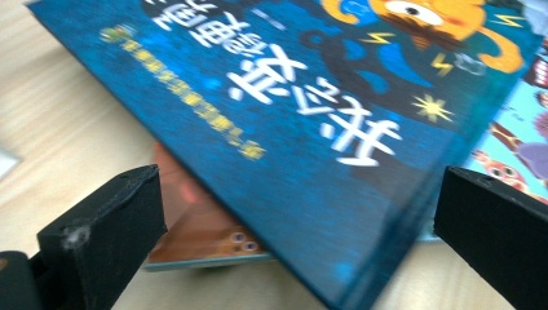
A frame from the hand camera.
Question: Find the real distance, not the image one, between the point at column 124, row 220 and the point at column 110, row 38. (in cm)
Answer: 12.0

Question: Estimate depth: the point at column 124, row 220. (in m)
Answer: 0.064

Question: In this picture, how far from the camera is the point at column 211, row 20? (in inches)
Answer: 6.1

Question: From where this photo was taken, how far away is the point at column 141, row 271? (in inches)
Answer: 4.8

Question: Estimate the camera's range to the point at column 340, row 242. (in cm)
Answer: 8.6

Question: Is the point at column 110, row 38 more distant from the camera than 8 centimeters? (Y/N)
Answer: Y

